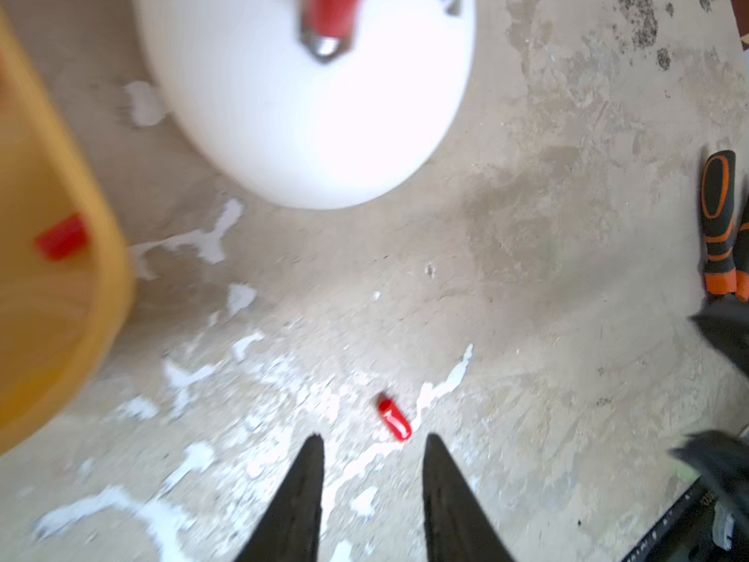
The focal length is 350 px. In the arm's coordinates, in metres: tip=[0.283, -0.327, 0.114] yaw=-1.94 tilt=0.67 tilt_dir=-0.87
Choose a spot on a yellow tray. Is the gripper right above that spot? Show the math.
Yellow tray: pixel (1, 325)
Spot straight below the gripper: (311, 376)
Error right in the image ≈ -0.127 m
Error up in the image ≈ 0.030 m
Image right, in the arm's axes = (cos(yaw), sin(yaw)) = (cos(-1.94), sin(-1.94)) = (-0.361, -0.933)
Image up, in the arm's axes = (-sin(yaw), cos(yaw)) = (0.933, -0.361)
Move = error right * image right + error up * image up = -0.127 * (-0.361, -0.933) + 0.030 * (0.933, -0.361) = (0.074, 0.108) m
New position = tip + move = (0.283, -0.327) + (0.074, 0.108) = (0.357, -0.219) m
Length of the move = sqrt(0.074^2 + 0.108^2) = 0.131 m
Lined up (within 0.02 m)? 0.131 >= 0.02, so no
